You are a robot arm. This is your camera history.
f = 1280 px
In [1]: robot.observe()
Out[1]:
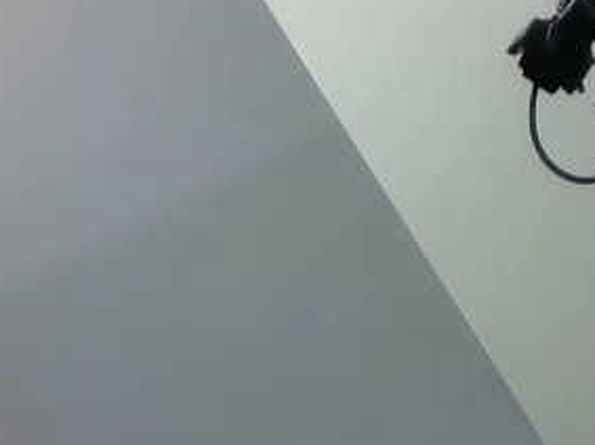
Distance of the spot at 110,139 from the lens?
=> 0.90m.
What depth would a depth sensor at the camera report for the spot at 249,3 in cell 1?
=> 0.92m.
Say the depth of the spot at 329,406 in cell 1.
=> 0.84m.
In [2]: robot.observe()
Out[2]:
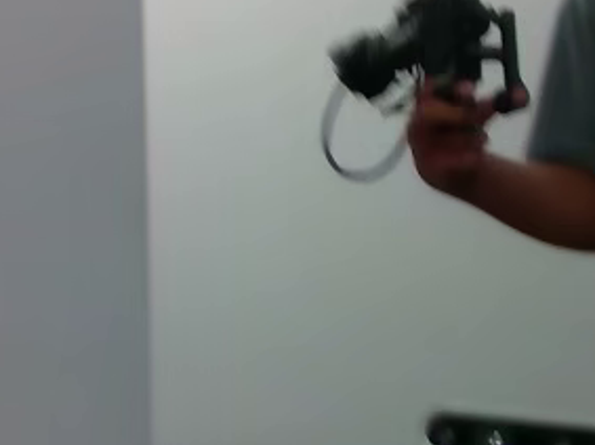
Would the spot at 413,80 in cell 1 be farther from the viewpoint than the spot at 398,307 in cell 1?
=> Yes.
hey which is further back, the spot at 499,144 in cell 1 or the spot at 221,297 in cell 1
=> The spot at 499,144 in cell 1.
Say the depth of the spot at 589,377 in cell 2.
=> 2.50m.
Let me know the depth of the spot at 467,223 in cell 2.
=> 2.60m.
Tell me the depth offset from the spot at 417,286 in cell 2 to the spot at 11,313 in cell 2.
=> -1.69m.
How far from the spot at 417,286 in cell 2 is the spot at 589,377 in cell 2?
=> 0.37m.
